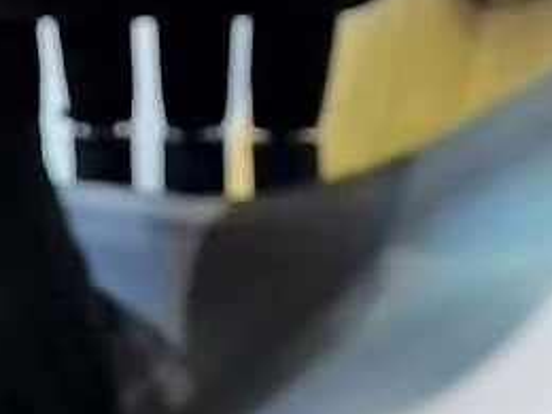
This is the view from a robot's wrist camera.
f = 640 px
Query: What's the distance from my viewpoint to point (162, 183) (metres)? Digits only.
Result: 0.153
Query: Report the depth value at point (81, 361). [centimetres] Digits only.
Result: 8.9
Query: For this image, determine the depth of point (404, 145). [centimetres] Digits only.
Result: 21.6
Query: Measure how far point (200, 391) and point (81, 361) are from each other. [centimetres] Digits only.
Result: 3.1
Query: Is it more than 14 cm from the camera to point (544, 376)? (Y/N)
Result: N.
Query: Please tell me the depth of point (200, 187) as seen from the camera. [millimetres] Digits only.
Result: 152
